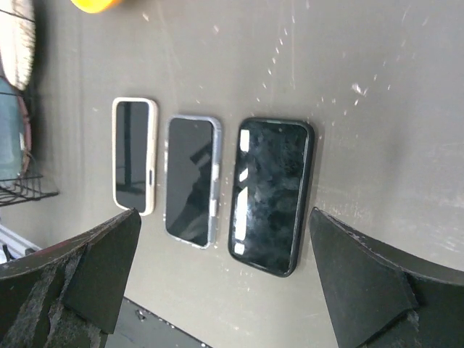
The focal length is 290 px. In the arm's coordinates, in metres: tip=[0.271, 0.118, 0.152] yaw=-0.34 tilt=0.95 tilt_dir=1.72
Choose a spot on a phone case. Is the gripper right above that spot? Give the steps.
Phone case: pixel (216, 125)
Going straight down, the gripper lands at: (304, 191)
Error right in the image: about -0.095 m
Error up in the image: about 0.064 m
Image right, in the arm's axes = (cos(yaw), sin(yaw)) = (cos(-0.34), sin(-0.34)) = (0.943, -0.333)
Image up, in the arm's axes = (-sin(yaw), cos(yaw)) = (0.333, 0.943)
Move = error right * image right + error up * image up = -0.095 * (0.943, -0.333) + 0.064 * (0.333, 0.943) = (-0.068, 0.092) m
Goal = tip + move = (0.271, 0.118) + (-0.068, 0.092) = (0.203, 0.210) m
Length of the move = sqrt((-0.068)^2 + 0.092^2) = 0.114 m
Lined up (within 0.02 m)? 0.114 >= 0.02, so no
